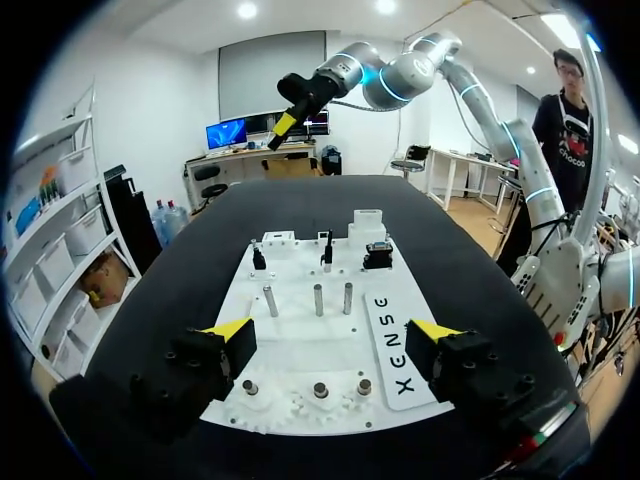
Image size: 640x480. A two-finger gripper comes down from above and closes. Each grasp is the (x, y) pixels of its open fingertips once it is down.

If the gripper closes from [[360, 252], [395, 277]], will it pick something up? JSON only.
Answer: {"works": true}

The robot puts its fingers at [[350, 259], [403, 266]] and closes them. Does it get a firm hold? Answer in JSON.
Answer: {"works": true}

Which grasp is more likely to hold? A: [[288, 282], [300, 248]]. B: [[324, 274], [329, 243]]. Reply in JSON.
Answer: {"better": "B", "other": "misses"}

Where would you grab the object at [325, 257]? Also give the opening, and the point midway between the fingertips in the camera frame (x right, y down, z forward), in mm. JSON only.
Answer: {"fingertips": [[314, 257], [339, 257]], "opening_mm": 34, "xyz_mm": [-4, 18, 291]}

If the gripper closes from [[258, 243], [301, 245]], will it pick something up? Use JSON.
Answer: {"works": true}

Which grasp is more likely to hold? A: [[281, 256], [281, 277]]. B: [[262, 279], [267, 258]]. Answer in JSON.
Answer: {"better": "B", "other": "misses"}

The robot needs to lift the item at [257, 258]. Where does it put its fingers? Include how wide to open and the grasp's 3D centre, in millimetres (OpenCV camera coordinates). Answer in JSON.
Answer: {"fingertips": [[249, 269], [274, 266]], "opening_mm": 36, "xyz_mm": [-94, 32, 277]}

